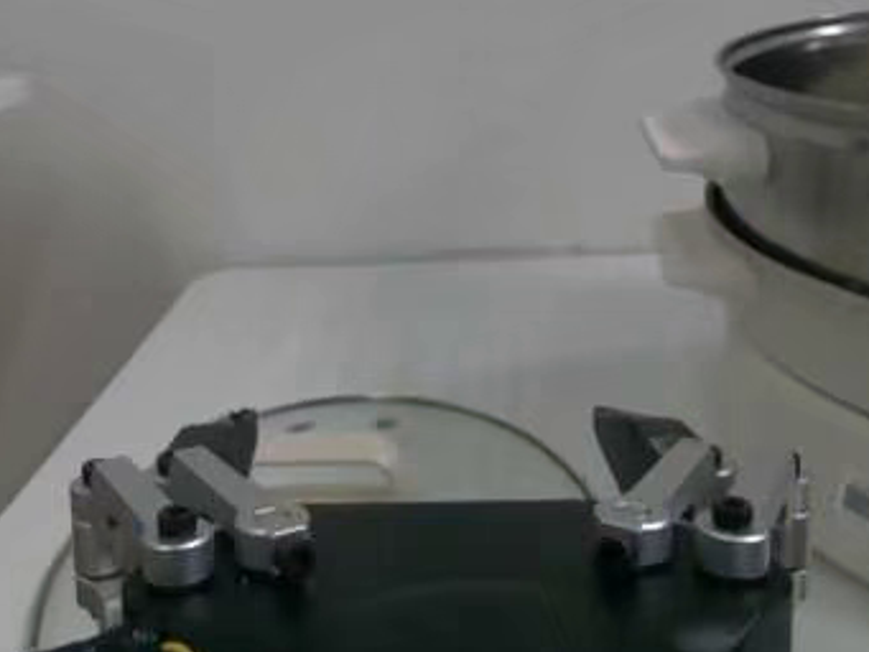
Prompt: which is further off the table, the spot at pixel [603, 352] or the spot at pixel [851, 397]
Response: The spot at pixel [851, 397].

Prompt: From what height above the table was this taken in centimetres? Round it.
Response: 30 centimetres.

